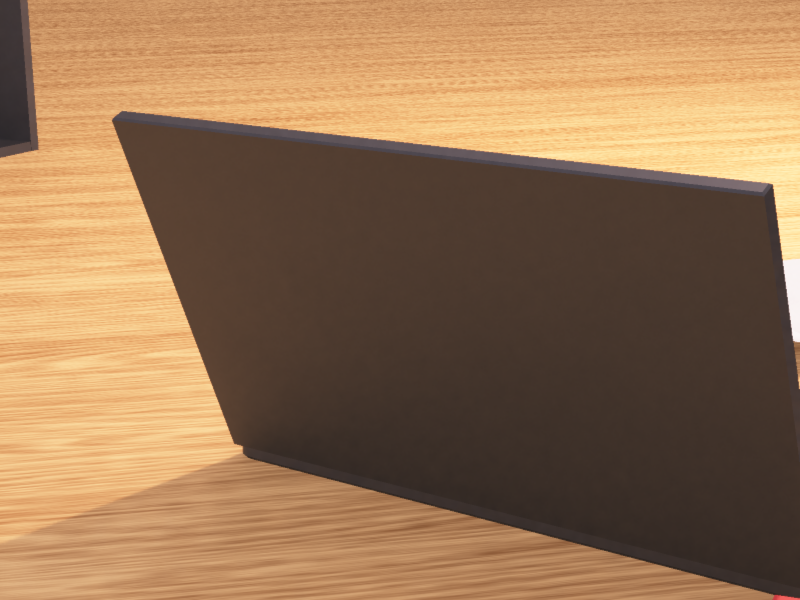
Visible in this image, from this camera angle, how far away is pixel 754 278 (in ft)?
1.977

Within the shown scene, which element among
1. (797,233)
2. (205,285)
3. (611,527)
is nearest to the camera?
(611,527)

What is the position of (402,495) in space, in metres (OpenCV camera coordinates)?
(0.001, 0.095, 0.805)

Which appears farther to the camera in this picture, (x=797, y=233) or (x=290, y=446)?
(x=797, y=233)

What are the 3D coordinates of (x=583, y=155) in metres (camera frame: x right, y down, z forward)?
(0.184, -0.145, 1.659)

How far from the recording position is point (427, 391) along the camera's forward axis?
747 millimetres

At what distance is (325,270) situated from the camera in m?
0.736

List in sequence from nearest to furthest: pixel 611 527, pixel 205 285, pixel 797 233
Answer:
pixel 611 527 < pixel 205 285 < pixel 797 233

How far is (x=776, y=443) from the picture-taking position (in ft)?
2.120

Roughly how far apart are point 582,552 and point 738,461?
0.108m

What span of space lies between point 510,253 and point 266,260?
0.456 feet

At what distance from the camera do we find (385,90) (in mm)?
2102

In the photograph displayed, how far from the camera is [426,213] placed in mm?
678

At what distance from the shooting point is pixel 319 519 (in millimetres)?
785

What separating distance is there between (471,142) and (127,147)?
1001 millimetres

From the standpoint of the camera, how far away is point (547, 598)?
70.0cm

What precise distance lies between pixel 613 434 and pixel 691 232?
122 mm

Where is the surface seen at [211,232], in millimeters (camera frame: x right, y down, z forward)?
(-87, -31, 766)

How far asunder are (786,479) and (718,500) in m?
0.038

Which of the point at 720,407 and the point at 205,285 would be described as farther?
the point at 205,285

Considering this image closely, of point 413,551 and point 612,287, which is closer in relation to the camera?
point 612,287

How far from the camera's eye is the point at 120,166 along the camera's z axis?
1.640 metres

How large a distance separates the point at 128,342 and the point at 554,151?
2.370 feet
